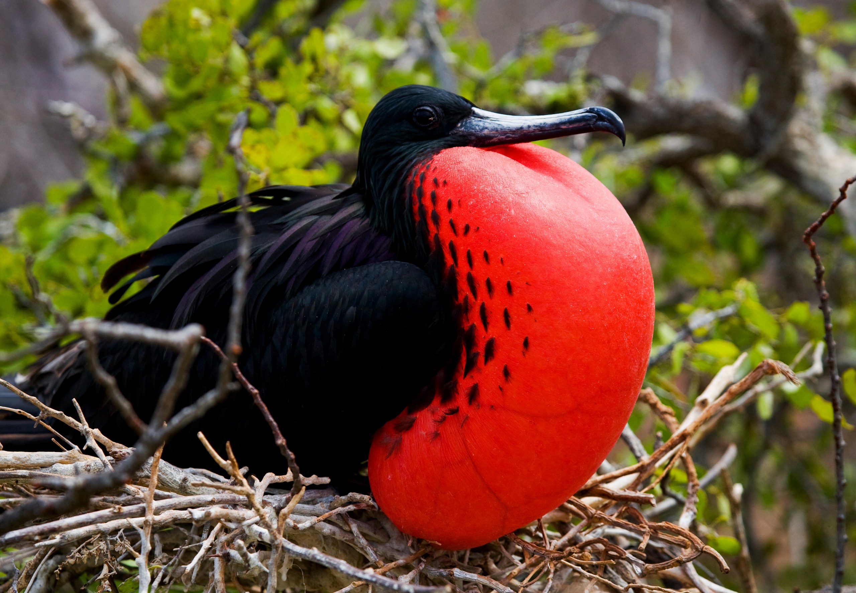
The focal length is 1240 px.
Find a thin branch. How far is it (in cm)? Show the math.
Pixel: (267, 419)
Opposite edges: (204, 337), (301, 486)
Apparent span = sqrt((301 - 204)^2 + (486 - 337)^2) = 178 px
Physical span ≈ 10.5 cm
Distance = focal length * physical span / apparent span = 1240 * 10.5 / 178 = 73.1 cm
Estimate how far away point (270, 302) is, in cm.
90.7
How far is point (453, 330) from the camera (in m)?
0.837
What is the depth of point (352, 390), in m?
0.857
